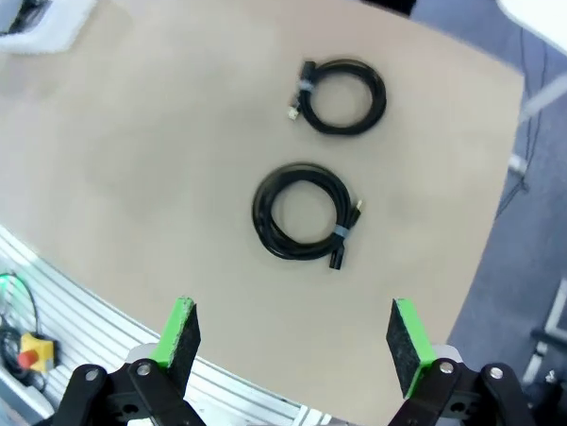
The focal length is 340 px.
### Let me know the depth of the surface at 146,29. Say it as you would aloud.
Fifty-two centimetres

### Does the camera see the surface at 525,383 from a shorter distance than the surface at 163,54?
No

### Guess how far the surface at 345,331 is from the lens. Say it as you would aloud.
Forty-three centimetres

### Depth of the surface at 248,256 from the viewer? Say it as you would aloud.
Forty-five centimetres

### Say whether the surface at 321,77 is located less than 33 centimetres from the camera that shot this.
No

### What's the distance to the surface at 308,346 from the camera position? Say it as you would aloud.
Forty-three centimetres

